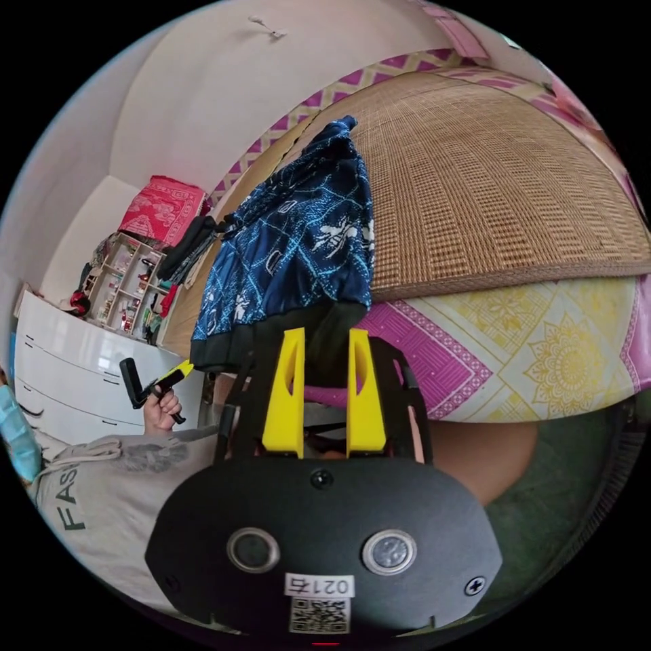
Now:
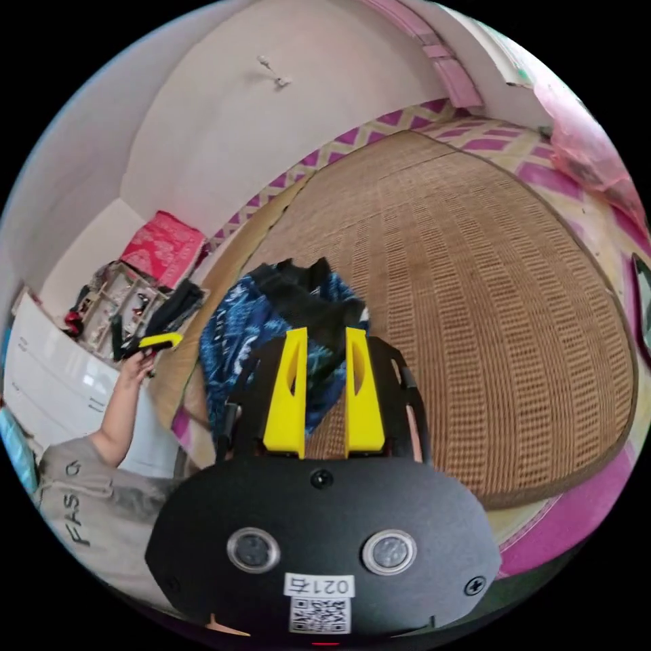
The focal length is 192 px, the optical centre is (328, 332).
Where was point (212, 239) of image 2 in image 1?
[213, 193]
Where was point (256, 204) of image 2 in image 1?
[257, 150]
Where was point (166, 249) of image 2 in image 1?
[166, 210]
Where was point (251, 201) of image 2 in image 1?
[252, 147]
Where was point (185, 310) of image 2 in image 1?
[199, 245]
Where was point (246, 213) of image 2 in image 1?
[247, 160]
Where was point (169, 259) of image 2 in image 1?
[171, 219]
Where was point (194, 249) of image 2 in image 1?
[195, 205]
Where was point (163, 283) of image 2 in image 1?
[166, 243]
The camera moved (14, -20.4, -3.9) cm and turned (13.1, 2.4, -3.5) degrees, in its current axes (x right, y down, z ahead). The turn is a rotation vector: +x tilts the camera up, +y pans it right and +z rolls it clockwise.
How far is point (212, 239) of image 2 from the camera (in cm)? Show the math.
In image 1: (213, 193)
Lens distortion: too large to triangulate
Estimated depth ≈ 285.5 cm
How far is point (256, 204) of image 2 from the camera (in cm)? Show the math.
In image 1: (257, 150)
Lens distortion: too large to triangulate
Estimated depth ≈ 226.1 cm
